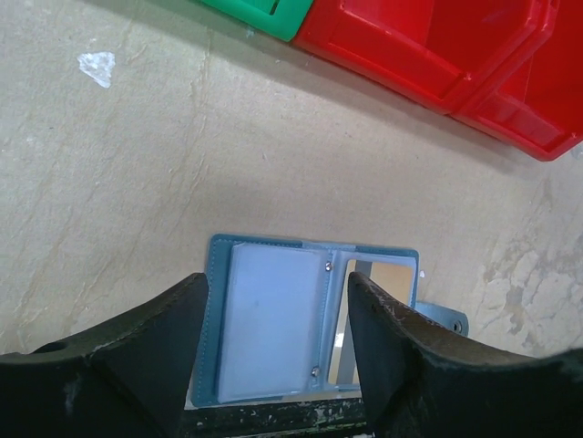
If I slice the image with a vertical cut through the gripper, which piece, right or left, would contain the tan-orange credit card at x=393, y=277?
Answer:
right
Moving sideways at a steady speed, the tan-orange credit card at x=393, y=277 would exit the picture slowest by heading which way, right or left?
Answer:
left
